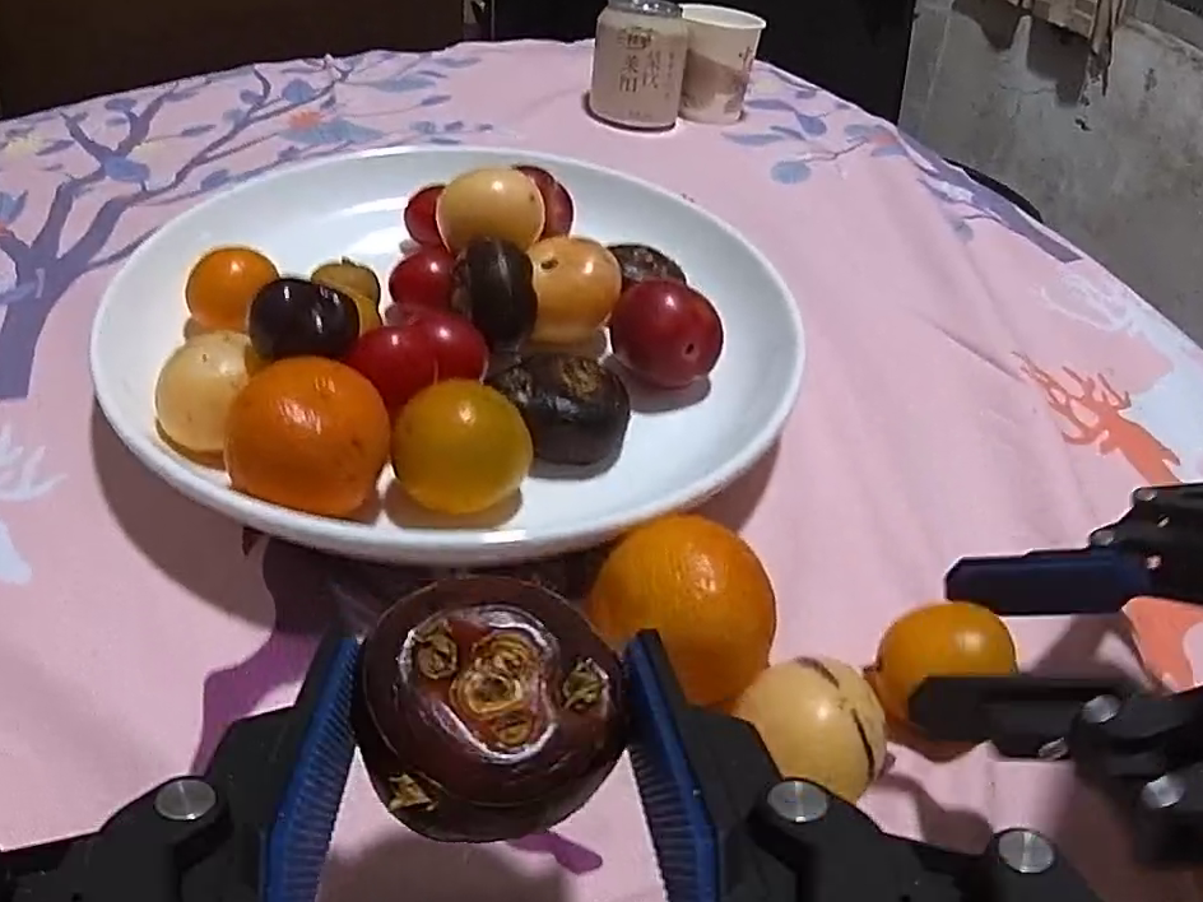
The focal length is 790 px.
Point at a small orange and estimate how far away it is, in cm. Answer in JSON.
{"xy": [305, 428], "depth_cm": 19.4}
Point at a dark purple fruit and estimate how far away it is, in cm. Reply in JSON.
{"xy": [488, 721], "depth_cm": 10.2}
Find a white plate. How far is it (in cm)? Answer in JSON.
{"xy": [305, 215], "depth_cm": 34.4}
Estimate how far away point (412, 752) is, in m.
0.101
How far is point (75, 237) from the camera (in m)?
0.362
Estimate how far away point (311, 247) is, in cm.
33.8
